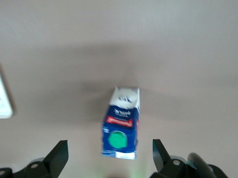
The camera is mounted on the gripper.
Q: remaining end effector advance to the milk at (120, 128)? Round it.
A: around 5 inches
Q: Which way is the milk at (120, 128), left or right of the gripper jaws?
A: right
